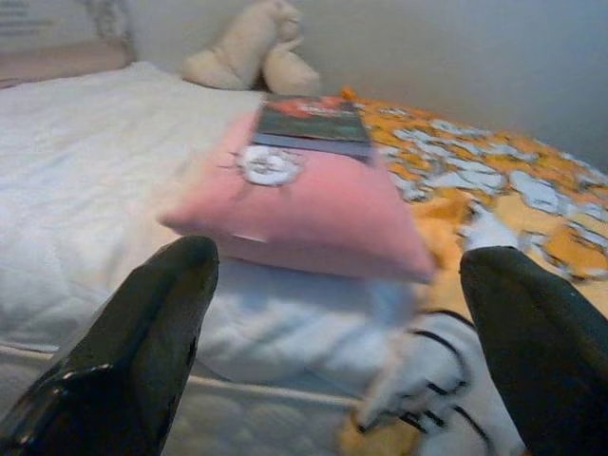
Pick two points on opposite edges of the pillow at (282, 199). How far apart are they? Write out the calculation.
Physical span ≈ 23.5 cm
Opposite edges: (203, 172), (424, 248)
Span in the image = √((424 - 203)² + (248 - 172)²) = 234 px
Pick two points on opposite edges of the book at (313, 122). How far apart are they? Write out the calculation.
Physical span ≈ 13.8 cm
Opposite edges: (260, 114), (366, 131)
Span in the image = √((366 - 260)² + (131 - 114)²) = 107 px
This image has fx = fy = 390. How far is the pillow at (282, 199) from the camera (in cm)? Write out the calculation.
Depth = focal length × physical span / span in the image = 390 × 23.5 / 234 = 39.2 cm
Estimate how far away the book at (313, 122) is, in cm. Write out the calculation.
Depth = focal length × physical span / span in the image = 390 × 13.8 / 107 = 50.3 cm
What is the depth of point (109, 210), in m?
0.493
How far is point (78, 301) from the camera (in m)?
0.394
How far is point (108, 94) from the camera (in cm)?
100.3
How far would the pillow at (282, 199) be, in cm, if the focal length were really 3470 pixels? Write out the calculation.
Depth = focal length × physical span / span in the image = 3470 × 23.5 / 234 = 348.5 cm
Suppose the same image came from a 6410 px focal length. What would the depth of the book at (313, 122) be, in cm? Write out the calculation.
Depth = focal length × physical span / span in the image = 6410 × 13.8 / 107 = 826.7 cm
